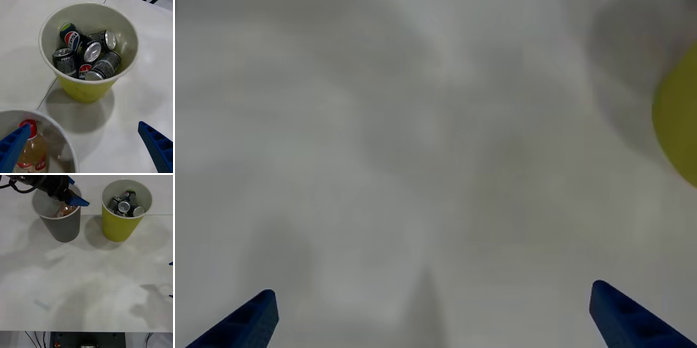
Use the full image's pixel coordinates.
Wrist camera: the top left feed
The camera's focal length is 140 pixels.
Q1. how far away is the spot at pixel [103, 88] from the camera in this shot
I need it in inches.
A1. 12.1 in

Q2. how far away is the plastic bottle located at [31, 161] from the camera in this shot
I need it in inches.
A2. 10.7 in

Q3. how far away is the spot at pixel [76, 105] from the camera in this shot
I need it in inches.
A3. 18.4 in

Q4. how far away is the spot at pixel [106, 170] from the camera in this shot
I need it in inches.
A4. 15.7 in

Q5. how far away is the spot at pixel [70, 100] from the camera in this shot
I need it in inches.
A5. 18.6 in

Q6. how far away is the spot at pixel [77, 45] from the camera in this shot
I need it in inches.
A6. 13.4 in

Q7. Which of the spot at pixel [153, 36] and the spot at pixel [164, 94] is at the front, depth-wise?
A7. the spot at pixel [164, 94]

